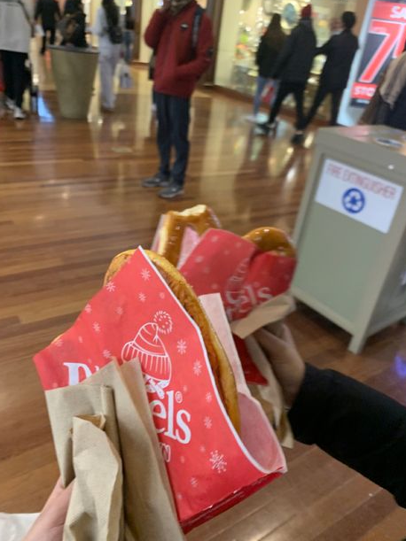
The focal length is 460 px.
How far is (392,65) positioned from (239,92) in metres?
4.64

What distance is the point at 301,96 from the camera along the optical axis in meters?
5.73

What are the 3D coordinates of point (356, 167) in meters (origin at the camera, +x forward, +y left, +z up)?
(1.92, -0.65, 0.43)

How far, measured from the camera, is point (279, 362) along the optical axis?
27.5 inches

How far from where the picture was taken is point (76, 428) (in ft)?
1.64

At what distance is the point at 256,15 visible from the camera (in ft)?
25.9

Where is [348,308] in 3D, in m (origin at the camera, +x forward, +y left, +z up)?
(2.09, -0.67, -0.18)

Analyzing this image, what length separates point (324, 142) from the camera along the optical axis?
202 centimetres

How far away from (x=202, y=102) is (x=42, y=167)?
441 cm

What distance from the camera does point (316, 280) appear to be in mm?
2203

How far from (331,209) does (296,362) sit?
4.86ft

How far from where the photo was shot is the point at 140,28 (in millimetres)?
10005

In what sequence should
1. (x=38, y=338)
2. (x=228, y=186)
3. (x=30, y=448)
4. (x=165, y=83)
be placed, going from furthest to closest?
(x=228, y=186), (x=165, y=83), (x=38, y=338), (x=30, y=448)

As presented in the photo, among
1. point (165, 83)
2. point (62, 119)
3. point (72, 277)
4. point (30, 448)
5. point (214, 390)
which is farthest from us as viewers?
point (62, 119)

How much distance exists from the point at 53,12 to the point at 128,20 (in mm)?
1448

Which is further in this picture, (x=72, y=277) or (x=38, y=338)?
(x=72, y=277)

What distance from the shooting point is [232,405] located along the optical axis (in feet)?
1.53

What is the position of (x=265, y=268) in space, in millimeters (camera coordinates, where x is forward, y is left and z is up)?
(667, -92, 3)

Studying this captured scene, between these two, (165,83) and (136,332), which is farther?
(165,83)

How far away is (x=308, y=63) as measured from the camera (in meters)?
5.41

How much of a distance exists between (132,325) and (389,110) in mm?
4309

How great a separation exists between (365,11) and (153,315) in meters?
7.25

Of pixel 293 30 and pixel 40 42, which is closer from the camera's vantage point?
pixel 293 30
